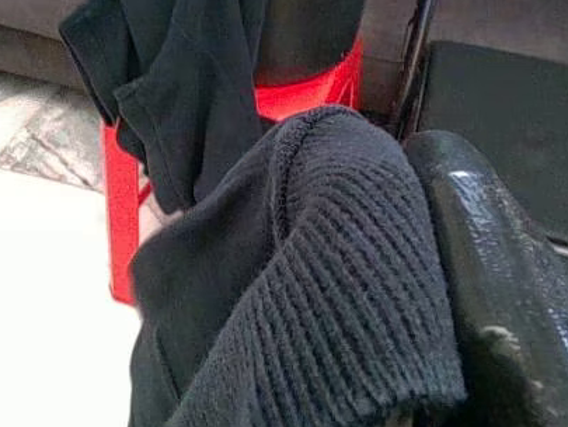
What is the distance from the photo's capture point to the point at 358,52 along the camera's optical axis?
0.786 m

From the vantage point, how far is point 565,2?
32.47 inches

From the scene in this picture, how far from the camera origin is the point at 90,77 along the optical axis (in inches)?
20.92

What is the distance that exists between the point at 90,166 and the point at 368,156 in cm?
116.1

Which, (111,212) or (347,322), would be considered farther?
(111,212)

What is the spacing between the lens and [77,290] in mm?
963

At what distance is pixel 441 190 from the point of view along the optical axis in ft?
0.229

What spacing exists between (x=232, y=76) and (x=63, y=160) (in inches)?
31.22

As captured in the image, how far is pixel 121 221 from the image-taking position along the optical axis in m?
0.821

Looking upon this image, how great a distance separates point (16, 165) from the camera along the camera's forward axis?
114.3 centimetres

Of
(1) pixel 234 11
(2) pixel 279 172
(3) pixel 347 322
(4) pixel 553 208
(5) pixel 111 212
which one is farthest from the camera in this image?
(5) pixel 111 212

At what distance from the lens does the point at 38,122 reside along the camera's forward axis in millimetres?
1233

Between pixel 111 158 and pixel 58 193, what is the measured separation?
1.389ft

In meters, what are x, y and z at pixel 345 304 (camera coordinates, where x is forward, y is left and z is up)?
(0.058, -0.006, -0.009)

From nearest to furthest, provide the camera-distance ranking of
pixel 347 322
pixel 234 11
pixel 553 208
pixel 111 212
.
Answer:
1. pixel 347 322
2. pixel 234 11
3. pixel 553 208
4. pixel 111 212

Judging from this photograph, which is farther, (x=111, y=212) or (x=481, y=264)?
(x=111, y=212)

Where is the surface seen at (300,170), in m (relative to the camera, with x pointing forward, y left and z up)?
(0.077, -0.002, 0.006)

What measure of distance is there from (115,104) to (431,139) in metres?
0.511

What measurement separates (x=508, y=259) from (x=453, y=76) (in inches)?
29.39

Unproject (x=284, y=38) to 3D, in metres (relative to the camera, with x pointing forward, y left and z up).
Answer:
(0.573, 0.000, 0.180)

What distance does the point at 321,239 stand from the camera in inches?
2.41

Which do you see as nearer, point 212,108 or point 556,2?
point 212,108

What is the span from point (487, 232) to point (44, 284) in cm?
100.2
